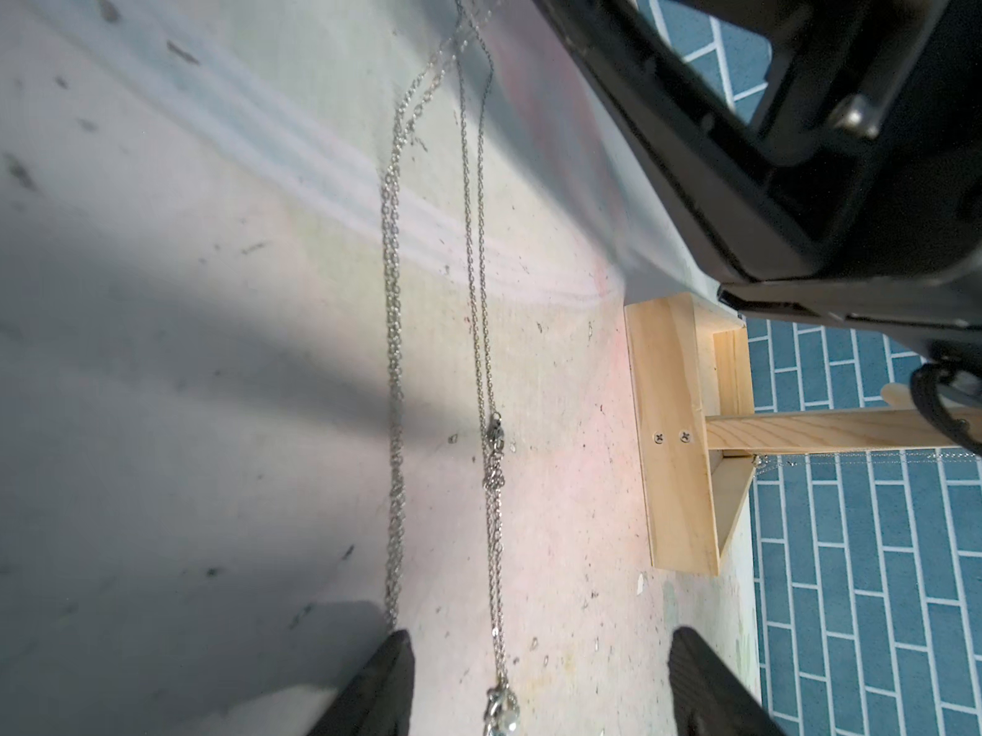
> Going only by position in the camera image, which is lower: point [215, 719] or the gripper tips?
point [215, 719]
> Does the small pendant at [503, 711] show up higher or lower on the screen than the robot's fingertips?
lower
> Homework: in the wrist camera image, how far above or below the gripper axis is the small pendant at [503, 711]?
5.0cm down
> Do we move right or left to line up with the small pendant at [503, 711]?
left
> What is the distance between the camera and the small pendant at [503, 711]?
12.8cm
